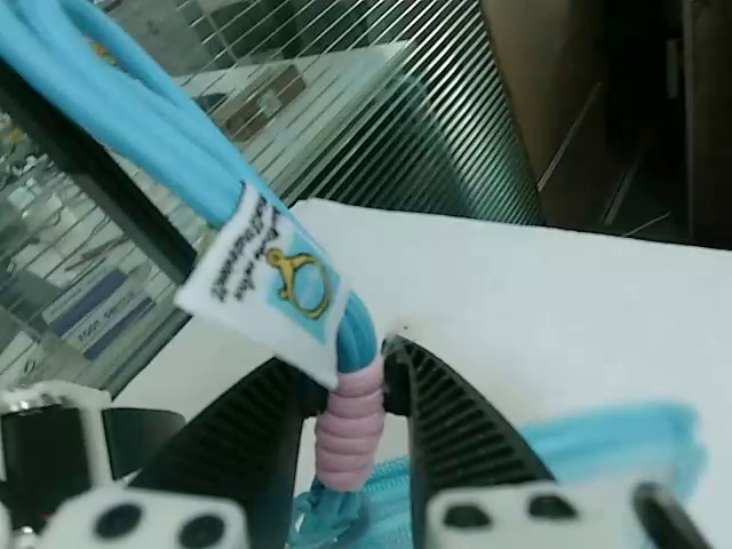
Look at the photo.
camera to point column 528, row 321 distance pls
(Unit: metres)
0.466 metres, roughly.
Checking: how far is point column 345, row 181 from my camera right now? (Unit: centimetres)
Approximately 100.1 centimetres.
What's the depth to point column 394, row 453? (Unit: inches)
That's 16.7 inches.
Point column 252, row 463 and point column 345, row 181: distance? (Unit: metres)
Looks like 0.935 metres.
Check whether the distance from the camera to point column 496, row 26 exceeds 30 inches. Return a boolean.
true
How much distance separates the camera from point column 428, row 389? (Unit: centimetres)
Looks like 11.3 centimetres.
